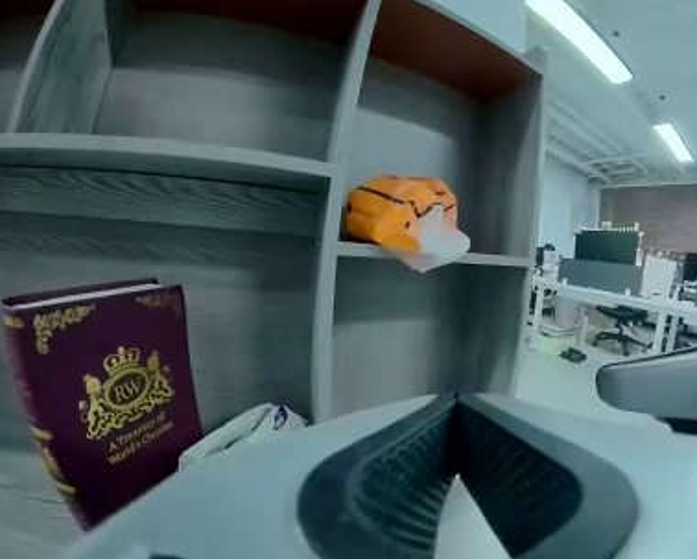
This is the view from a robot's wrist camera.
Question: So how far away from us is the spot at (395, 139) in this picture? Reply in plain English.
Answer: 37 cm, roughly.

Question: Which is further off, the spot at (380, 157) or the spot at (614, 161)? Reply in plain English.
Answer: Farther: the spot at (614, 161)

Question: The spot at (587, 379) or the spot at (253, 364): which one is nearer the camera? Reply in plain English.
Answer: The spot at (253, 364) is in front.

